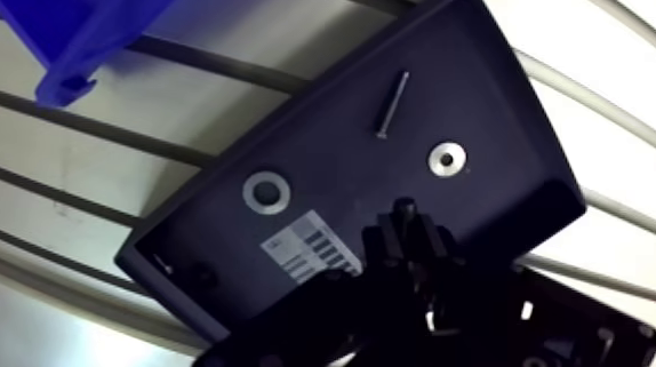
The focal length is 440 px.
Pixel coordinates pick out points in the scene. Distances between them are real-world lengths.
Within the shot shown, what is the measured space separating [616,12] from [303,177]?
0.187 metres

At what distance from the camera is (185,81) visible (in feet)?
0.639

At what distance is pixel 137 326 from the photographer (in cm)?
25.8

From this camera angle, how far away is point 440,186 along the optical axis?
21.2 cm

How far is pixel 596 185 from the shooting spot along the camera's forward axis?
219 millimetres

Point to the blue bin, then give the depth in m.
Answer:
(61,17), 0.161 m

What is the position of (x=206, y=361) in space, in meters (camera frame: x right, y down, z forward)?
(-0.028, 0.041, 0.092)

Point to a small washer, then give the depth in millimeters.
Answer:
(449, 159), 206 millimeters

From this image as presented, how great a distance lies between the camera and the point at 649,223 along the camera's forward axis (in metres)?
0.238

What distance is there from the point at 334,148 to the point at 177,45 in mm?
89

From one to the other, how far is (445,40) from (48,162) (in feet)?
0.716

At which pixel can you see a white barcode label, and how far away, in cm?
(312, 250), 22.8 cm

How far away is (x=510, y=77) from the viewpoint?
0.600ft

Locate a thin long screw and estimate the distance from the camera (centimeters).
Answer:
(393, 105), 19.0 centimeters

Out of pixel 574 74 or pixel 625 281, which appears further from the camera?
pixel 625 281

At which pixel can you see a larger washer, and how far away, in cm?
(264, 191), 21.3 cm

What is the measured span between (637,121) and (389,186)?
0.508 ft

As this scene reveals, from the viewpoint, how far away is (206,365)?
91 millimetres

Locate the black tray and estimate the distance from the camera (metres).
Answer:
[509,108], 0.195 metres

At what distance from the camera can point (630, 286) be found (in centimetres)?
26.6

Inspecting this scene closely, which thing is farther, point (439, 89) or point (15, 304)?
point (15, 304)

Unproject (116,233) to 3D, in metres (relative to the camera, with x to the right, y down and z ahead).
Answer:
(-0.123, 0.029, 0.233)

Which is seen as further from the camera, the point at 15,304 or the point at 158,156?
the point at 15,304
